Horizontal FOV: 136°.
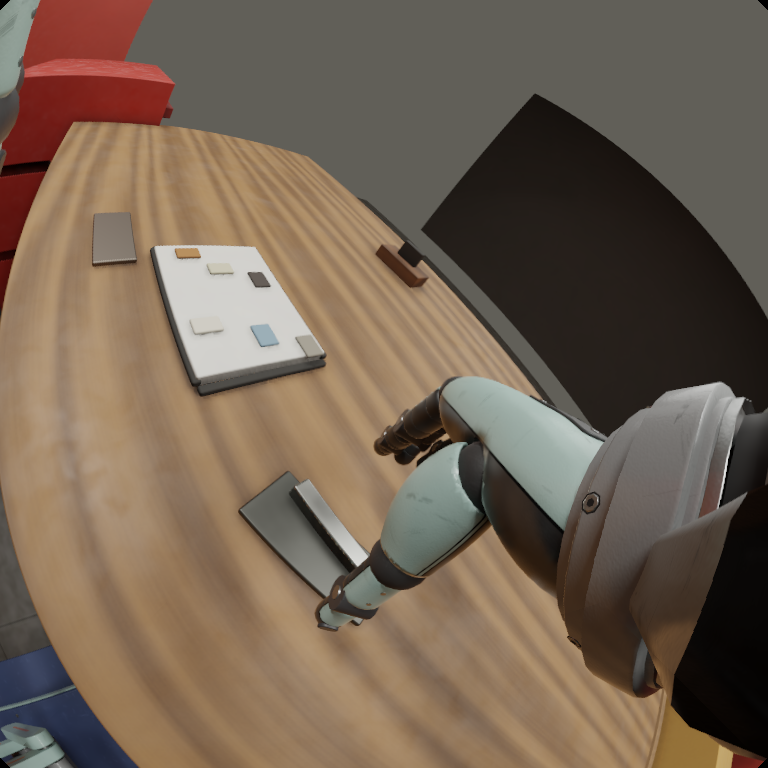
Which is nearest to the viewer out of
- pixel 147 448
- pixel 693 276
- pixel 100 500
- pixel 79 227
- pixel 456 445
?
pixel 456 445

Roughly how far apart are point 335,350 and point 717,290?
454.0cm

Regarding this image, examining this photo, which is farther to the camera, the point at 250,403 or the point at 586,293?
the point at 586,293

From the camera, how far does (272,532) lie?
0.595 feet

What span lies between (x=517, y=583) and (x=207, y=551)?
289mm

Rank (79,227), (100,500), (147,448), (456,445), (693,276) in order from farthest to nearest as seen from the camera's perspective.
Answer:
(693,276), (79,227), (147,448), (100,500), (456,445)

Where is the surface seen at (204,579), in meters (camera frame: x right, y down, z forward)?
(-0.104, 0.113, 0.142)

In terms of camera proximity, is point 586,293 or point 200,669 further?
point 586,293

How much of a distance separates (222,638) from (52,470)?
0.142 meters

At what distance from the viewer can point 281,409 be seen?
253 mm

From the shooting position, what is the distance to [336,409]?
0.944ft

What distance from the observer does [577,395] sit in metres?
3.696

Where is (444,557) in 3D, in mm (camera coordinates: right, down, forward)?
(19, 53, 88)

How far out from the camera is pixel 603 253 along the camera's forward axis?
309.9 centimetres

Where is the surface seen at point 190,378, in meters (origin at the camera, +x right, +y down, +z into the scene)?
(-0.143, -0.004, 0.210)

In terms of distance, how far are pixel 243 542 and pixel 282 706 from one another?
10.9 cm

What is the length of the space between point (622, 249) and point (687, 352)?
1.489m

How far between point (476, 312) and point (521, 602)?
3441 mm

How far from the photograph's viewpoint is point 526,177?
11.229 ft

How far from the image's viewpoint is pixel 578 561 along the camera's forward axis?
1.64 inches

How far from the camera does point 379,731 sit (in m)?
0.122

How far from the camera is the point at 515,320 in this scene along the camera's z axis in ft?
13.266

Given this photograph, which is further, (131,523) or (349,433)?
(349,433)
